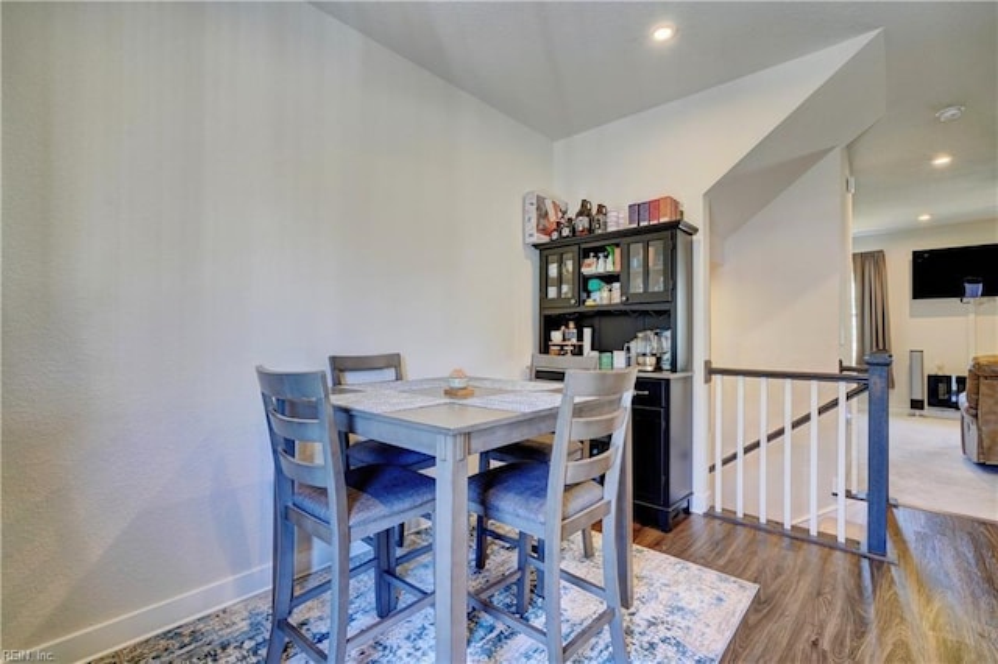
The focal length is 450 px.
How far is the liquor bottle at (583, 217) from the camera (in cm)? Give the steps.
Opposite edges: (585, 199), (582, 235)
Actual size ≈ 26.1 cm
Size in pixels = √((585 − 582)² + (235 − 199)²) = 36 px
Depth = focal length × actual size / size in pixels = 450 × 26.1 / 36 = 326.2 cm
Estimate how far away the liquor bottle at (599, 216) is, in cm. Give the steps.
Opposite edges: (600, 203), (600, 233)
Actual size ≈ 20.8 cm
Size in pixels = 233 − 203 = 30 px
Depth = focal length × actual size / size in pixels = 450 × 20.8 / 30 = 312.0 cm
